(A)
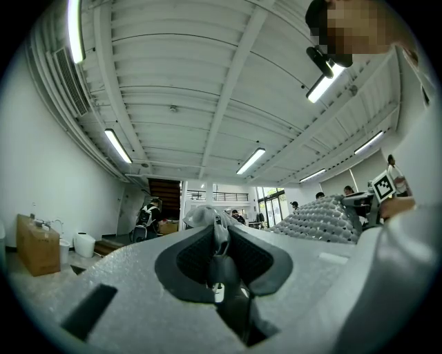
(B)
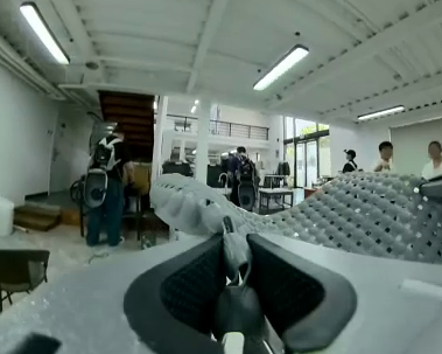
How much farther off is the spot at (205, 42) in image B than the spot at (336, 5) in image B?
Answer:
0.71 m
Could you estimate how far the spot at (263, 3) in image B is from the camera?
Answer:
1.20 m
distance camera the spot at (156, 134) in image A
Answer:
1.89 m
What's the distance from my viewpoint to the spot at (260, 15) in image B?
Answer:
1.37 m
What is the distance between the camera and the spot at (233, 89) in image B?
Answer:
3.24 m
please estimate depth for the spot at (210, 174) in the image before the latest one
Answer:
3.59 m
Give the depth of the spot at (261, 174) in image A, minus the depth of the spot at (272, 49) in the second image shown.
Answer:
1.24 m
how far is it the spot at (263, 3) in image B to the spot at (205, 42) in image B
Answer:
0.80 m
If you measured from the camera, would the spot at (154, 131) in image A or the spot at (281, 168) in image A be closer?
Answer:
The spot at (154, 131) in image A
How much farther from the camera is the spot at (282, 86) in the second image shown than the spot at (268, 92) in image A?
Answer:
1.69 m
